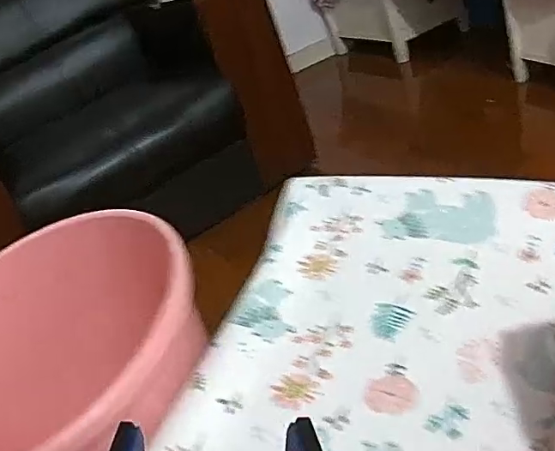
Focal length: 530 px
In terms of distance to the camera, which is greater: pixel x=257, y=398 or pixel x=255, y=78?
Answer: pixel x=255, y=78
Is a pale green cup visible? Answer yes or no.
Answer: no
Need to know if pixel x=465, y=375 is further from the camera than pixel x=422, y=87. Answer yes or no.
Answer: no
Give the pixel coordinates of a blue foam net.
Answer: no blue foam net in view
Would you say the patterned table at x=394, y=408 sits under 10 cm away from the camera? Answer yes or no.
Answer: no
